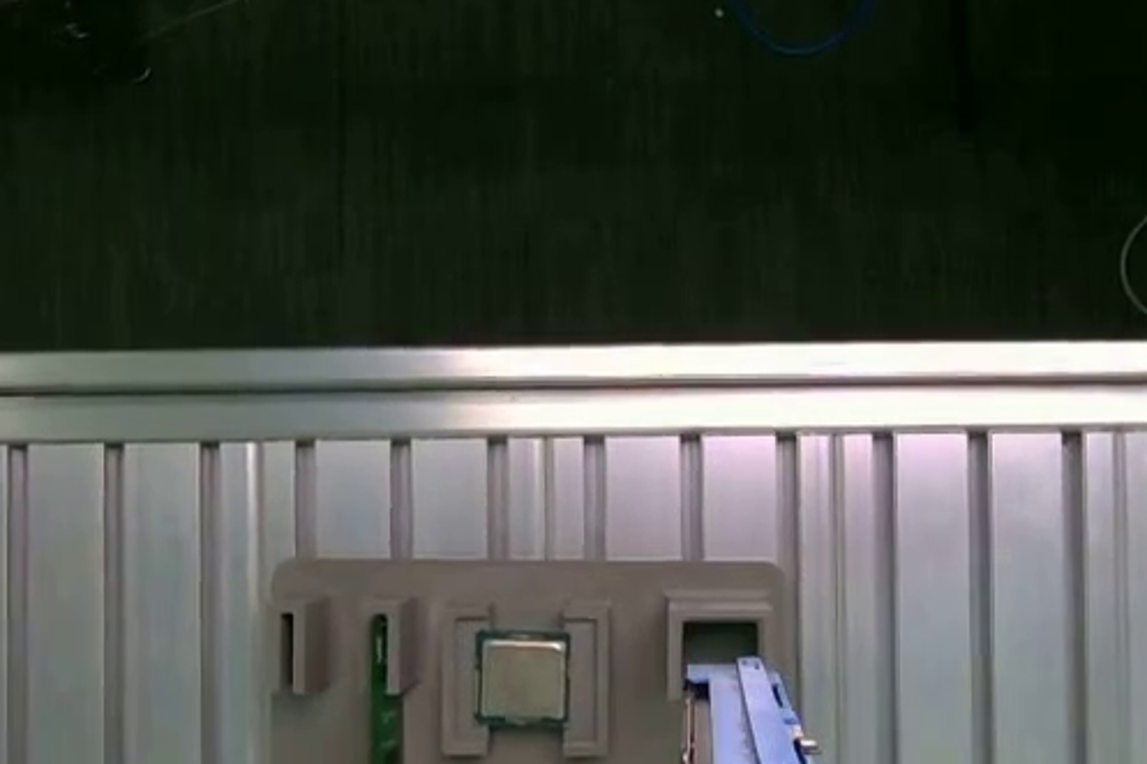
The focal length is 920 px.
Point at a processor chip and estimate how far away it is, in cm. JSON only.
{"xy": [522, 665], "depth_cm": 35.3}
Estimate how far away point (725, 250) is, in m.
1.200
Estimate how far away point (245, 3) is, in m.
1.187
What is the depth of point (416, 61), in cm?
119.2
